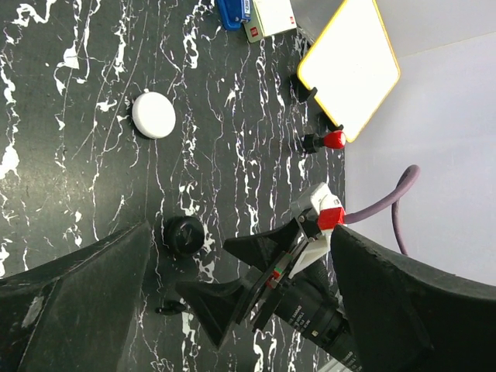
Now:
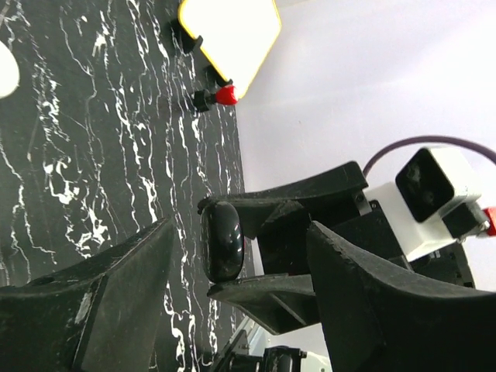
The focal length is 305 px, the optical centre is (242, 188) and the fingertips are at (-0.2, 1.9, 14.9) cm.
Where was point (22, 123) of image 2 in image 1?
[171, 155]
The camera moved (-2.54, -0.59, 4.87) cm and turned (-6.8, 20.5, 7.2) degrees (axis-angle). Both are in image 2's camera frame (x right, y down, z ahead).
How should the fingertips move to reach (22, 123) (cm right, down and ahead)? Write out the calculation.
Match in image 1: (171, 155)
Lens distortion: small
With the camera's turn undone = (171, 155) rotated by (6.8, -20.5, -7.2) degrees = (29, 127)
Parallax in x = 29 − 22 = 7 px, too small to triangulate
Estimated depth ≈ 25.1 cm
Right of the camera ≈ -18.4 cm
Down from the camera ≈ -5.4 cm
Offset = (right, down, depth) − fingertips = (-18.4, -5.4, 25.1) − (-0.2, 1.9, 14.9) = (-18.2, -7.3, 10.2) cm
Is that point where the fingertips would close? no
